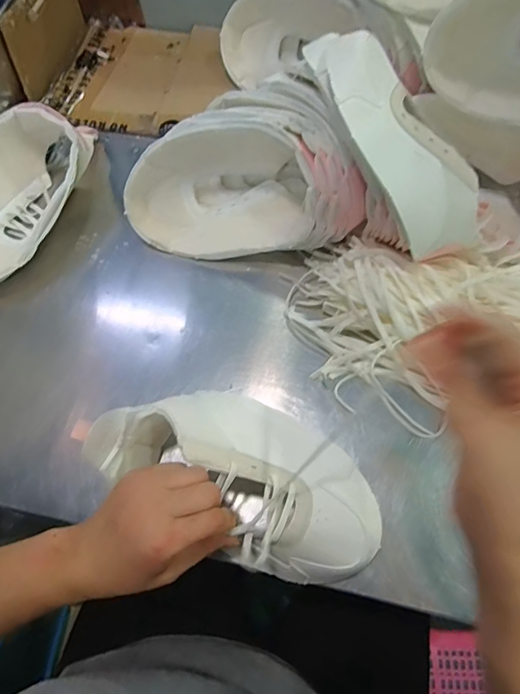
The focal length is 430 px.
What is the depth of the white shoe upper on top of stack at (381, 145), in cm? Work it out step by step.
Endpoints: (327, 34), (469, 246)
True span ≈ 23.8 cm
Apparent span = sqrt((469 - 327)^2 + (246 - 34)^2) = 255 px
Distance from the camera = focal length * true span / apparent span = 430 * 23.8 / 255 = 40.1 cm
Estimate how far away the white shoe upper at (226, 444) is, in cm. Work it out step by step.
Endpoints: (109, 410), (365, 566)
True span ≈ 25.8 cm
Apparent span = sqrt((365 - 109)^2 + (566 - 410)^2) = 300 px
Distance from the camera = focal length * true span / apparent span = 430 * 25.8 / 300 = 37.0 cm
